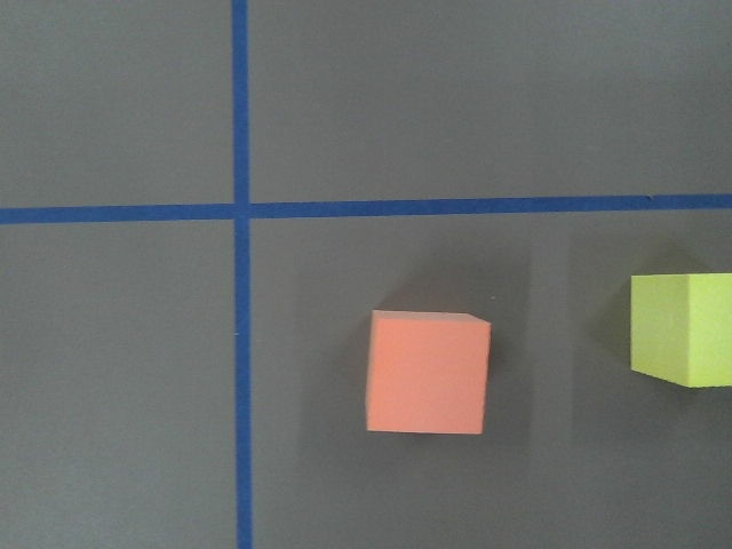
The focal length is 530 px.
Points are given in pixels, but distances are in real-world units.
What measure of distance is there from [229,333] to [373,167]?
0.463 feet

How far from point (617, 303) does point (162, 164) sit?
0.306 metres

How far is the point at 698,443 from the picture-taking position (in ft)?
1.160

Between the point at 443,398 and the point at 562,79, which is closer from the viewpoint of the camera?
the point at 443,398

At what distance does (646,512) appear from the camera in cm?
35.5

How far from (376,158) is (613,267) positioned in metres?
0.170

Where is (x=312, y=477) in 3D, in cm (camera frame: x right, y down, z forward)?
(-3.5, 13.1, 34.7)

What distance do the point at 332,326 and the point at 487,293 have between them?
10.3cm

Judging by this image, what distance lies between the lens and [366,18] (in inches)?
13.25

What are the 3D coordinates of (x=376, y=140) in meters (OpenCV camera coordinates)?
(0.007, -0.087, 0.339)

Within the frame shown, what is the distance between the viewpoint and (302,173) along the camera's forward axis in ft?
1.111

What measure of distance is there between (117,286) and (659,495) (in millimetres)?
382

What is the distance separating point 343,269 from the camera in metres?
0.342

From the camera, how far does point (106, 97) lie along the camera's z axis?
333 mm

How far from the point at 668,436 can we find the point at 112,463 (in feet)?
1.200

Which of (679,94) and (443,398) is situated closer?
(443,398)

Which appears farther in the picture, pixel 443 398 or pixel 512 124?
pixel 512 124

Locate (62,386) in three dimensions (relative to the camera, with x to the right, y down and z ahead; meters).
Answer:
(-0.195, 0.070, 0.339)

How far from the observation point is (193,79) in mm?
334

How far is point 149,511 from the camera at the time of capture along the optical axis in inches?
13.56

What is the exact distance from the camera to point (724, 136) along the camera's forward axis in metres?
0.347
